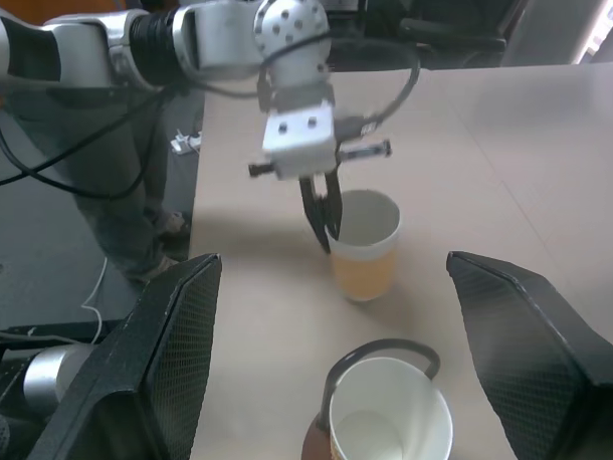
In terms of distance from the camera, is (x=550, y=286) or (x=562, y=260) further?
(x=562, y=260)

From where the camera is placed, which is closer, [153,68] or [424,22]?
[153,68]

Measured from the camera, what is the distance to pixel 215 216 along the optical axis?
45.9cm

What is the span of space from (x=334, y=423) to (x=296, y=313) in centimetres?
10.8

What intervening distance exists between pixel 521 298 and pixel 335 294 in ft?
1.048

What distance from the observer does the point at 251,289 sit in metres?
0.393

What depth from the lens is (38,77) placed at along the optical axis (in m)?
0.310

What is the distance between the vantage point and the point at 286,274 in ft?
1.323

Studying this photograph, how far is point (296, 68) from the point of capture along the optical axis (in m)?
0.304

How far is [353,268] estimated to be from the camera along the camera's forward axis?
13.56 inches

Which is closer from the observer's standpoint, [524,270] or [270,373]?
[524,270]

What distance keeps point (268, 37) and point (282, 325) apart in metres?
0.245

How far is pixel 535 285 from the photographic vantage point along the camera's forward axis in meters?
0.075

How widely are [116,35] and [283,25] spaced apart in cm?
14.6

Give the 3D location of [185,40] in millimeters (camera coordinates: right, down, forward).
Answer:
(-97, -152, 313)

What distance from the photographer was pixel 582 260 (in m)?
0.428

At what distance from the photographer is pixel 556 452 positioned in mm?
65

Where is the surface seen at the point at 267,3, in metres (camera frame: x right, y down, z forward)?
(-0.029, -0.170, 0.295)

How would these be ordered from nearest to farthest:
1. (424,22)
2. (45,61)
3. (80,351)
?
(45,61)
(80,351)
(424,22)

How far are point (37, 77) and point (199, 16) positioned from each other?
13.9cm

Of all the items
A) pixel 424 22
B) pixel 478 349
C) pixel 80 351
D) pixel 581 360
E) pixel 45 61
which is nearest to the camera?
pixel 581 360

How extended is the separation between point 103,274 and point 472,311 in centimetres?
131.3

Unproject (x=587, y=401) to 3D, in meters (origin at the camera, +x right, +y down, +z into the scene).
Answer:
(0.042, 0.025, 0.059)
